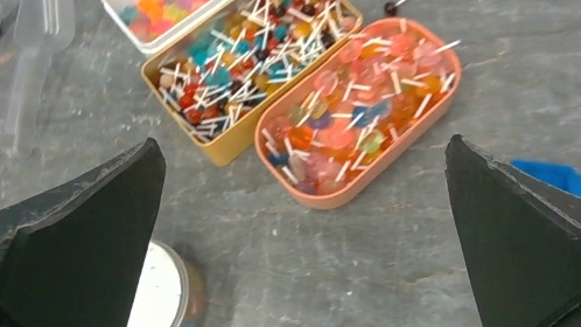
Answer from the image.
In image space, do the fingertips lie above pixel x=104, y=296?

yes

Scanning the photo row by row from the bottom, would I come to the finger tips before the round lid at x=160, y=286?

no

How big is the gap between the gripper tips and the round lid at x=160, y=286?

0.261 m

